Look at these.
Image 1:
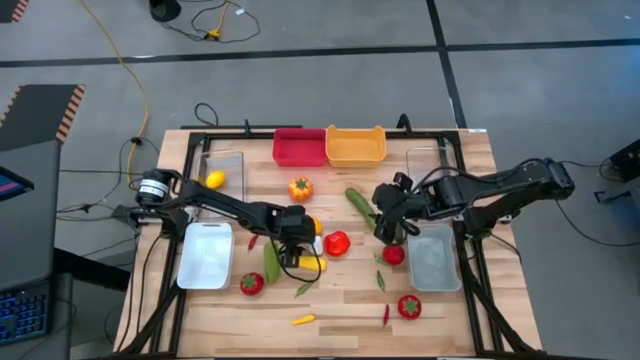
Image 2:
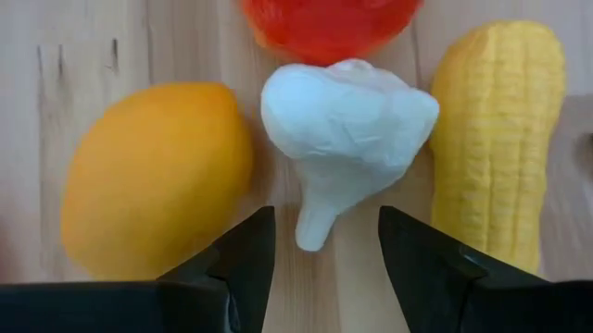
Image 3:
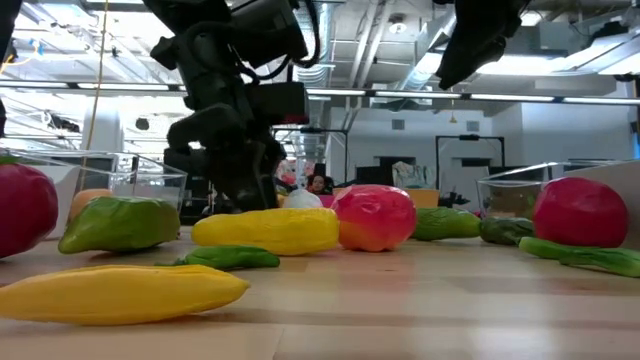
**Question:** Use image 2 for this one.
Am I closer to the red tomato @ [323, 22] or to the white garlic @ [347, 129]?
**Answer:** white garlic

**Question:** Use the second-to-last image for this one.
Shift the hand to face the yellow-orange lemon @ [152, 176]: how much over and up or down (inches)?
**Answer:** left by 2.0 and up by 1.0

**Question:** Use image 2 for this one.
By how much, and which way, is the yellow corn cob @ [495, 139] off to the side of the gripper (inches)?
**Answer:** right by 2.1

